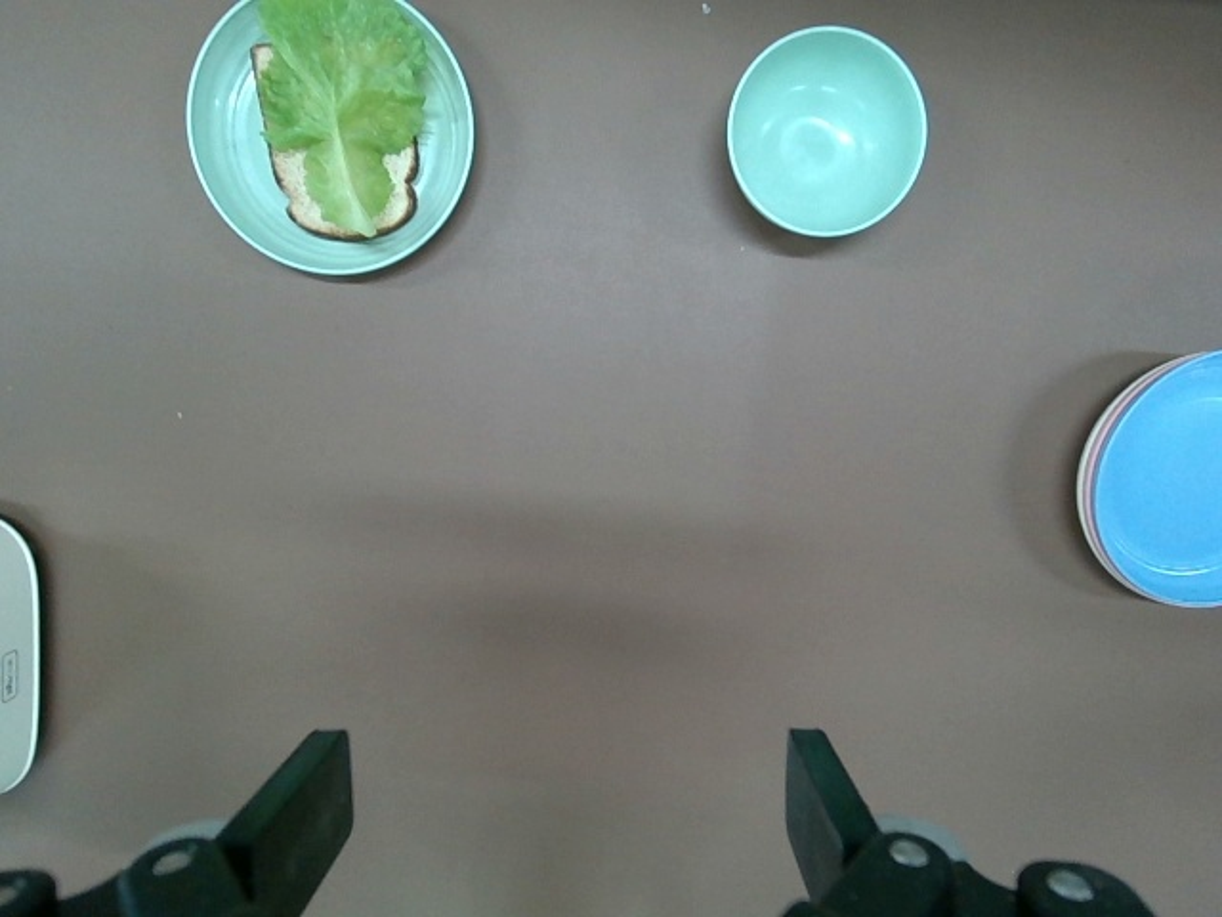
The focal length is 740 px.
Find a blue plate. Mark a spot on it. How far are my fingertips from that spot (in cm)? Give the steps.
Where the fingertips would meet: pixel (570, 746), depth ≈ 16.4 cm
Blue plate: pixel (1163, 476), depth ≈ 56.1 cm
Forward = object depth - fingertip depth = 56.1 - 16.4 = 39.7 cm
Right of the fingertips ≈ 42.9 cm
Down from the fingertips ≈ -5.5 cm
Straight-line distance = √(forward² + right² + down²) = √(39.7² + 42.9² + (-5.5)²) = 58.7 cm
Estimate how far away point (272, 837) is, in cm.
11.7
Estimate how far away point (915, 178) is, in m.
0.543
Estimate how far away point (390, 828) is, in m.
0.607
